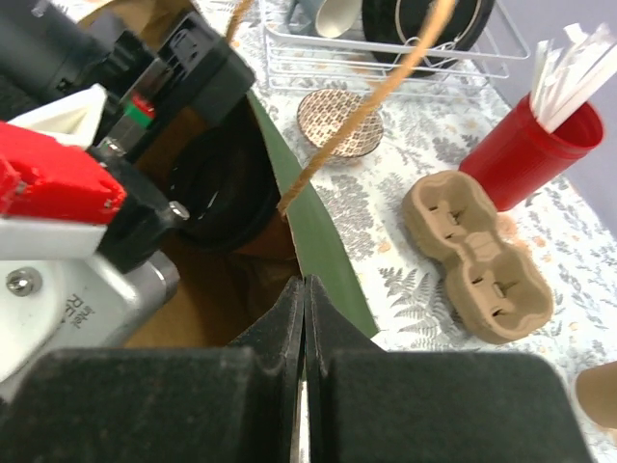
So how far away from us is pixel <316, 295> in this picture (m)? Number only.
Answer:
0.118
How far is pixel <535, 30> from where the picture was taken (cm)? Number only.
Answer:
64.0
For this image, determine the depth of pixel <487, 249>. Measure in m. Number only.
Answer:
0.444
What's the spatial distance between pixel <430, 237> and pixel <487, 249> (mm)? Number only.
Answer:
69
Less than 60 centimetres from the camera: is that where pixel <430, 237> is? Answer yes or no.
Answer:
yes
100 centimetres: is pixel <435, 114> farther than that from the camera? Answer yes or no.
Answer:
no
